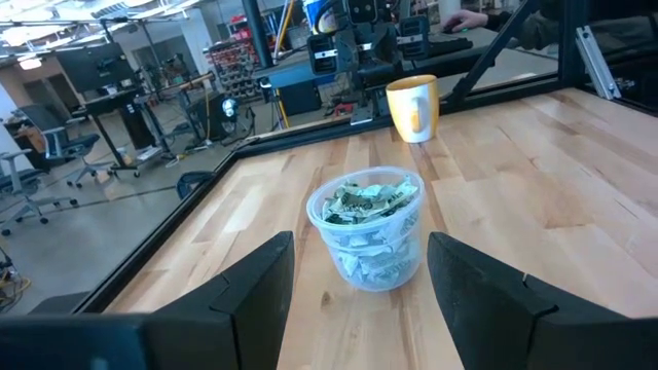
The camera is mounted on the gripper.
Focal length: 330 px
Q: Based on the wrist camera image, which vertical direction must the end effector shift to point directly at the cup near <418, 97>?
up
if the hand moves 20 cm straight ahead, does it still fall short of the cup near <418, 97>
yes
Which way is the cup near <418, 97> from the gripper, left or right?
right
